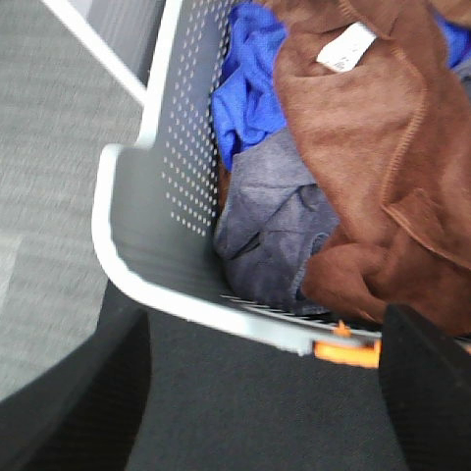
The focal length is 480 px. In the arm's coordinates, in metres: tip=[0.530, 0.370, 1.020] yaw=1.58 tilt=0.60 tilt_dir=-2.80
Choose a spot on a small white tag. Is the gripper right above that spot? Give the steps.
Small white tag: at (344, 51)
Where the gripper would land: (304, 328)
Error right in the image ≈ 0.019 m
Error up in the image ≈ 0.173 m
Image right, in the arm's axes = (cos(yaw), sin(yaw)) = (cos(1.58), sin(1.58)) = (-0.009, 1.000)
Image up, in the arm's axes = (-sin(yaw), cos(yaw)) = (-1.000, -0.009)
Move = error right × image right + error up × image up = 0.019 × (-0.009, 1.000) + 0.173 × (-1.000, -0.009) = (-0.173, 0.017) m
Goal = tip + move = (0.530, 0.370) + (-0.173, 0.017) = (0.357, 0.387) m
Length of the move = √((-0.173)² + 0.017²) = 0.174 m
Lined up (within 0.02 m)? 0.174 ≥ 0.02, so no
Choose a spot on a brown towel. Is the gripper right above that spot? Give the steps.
Brown towel: at (386, 134)
Where the gripper would land: (304, 328)
Error right in the image ≈ 0.044 m
Error up in the image ≈ 0.122 m
Image right, in the arm's axes = (cos(yaw), sin(yaw)) = (cos(1.58), sin(1.58)) = (-0.009, 1.000)
Image up, in the arm's axes = (-sin(yaw), cos(yaw)) = (-1.000, -0.009)
Move = error right × image right + error up × image up = 0.044 × (-0.009, 1.000) + 0.122 × (-1.000, -0.009) = (-0.122, 0.043) m
Goal = tip + move = (0.530, 0.370) + (-0.122, 0.043) = (0.408, 0.413) m
Length of the move = √((-0.122)² + 0.043²) = 0.129 m
Lined up (within 0.02 m)? 0.129 ≥ 0.02, so no
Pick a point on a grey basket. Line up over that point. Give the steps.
Grey basket: at (154, 215)
Where the gripper would land: (304, 328)
Error right in the image ≈ -0.097 m
Error up in the image ≈ 0.064 m
Image right, in the arm's axes = (cos(yaw), sin(yaw)) = (cos(1.58), sin(1.58)) = (-0.009, 1.000)
Image up, in the arm's axes = (-sin(yaw), cos(yaw)) = (-1.000, -0.009)
Move = error right × image right + error up × image up = -0.097 × (-0.009, 1.000) + 0.064 × (-1.000, -0.009) = (-0.063, -0.098) m
Goal = tip + move = (0.530, 0.370) + (-0.063, -0.098) = (0.467, 0.272) m
Length of the move = √((-0.063)² + (-0.098)²) = 0.117 m
Lined up before moving (within 0.02 m)? 0.117 ≥ 0.02, so no
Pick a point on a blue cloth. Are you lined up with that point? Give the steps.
Blue cloth: at (246, 107)
Where the gripper would land: (304, 328)
Error right in the image ≈ -0.058 m
Error up in the image ≈ 0.164 m
Image right, in the arm's axes = (cos(yaw), sin(yaw)) = (cos(1.58), sin(1.58)) = (-0.009, 1.000)
Image up, in the arm's axes = (-sin(yaw), cos(yaw)) = (-1.000, -0.009)
Move = error right × image right + error up × image up = -0.058 × (-0.009, 1.000) + 0.164 × (-1.000, -0.009) = (-0.163, -0.059) m
Goal = tip + move = (0.530, 0.370) + (-0.163, -0.059) = (0.367, 0.311) m
Length of the move = √((-0.163)² + (-0.059)²) = 0.173 m
Lined up (within 0.02 m)? 0.173 ≥ 0.02, so no
